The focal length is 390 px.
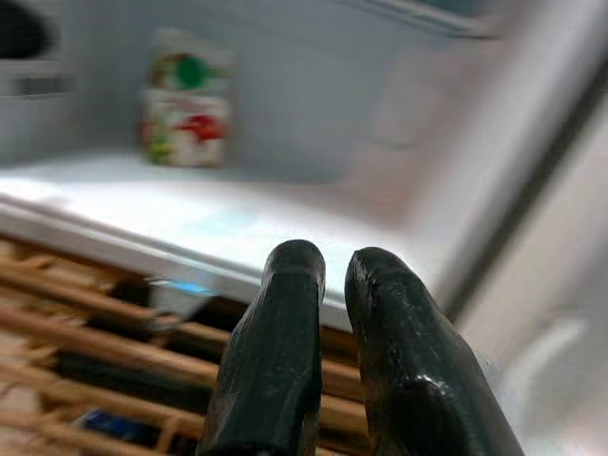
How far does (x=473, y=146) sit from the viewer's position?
26.4 cm

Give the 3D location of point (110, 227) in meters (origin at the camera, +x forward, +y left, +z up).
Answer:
(0.285, 0.144, -0.003)

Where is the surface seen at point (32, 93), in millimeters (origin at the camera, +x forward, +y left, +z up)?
(328, 232, 112)

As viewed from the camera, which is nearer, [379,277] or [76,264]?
[379,277]

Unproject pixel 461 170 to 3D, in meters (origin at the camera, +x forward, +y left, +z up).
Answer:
(0.277, -0.114, 0.039)

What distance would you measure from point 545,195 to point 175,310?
0.25 metres

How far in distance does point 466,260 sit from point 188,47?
312 mm

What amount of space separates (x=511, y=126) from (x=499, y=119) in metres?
0.01

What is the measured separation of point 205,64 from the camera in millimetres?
369

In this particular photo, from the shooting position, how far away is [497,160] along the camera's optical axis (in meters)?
0.23

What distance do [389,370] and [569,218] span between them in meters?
0.15

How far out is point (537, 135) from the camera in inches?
8.20

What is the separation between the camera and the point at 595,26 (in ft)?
0.62

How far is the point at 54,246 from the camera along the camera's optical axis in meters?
0.29

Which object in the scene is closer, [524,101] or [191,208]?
[524,101]

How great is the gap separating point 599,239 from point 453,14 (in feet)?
0.85

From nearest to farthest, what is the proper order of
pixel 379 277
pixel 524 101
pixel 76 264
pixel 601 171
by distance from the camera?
pixel 379 277
pixel 601 171
pixel 524 101
pixel 76 264

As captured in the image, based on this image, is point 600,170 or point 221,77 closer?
point 600,170

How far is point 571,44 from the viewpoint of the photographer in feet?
0.65

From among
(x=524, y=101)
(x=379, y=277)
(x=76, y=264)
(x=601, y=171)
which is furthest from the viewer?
(x=76, y=264)

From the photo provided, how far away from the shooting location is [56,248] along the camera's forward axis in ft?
0.96

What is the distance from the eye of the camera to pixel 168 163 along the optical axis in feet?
1.23

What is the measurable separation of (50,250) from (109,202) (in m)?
0.06
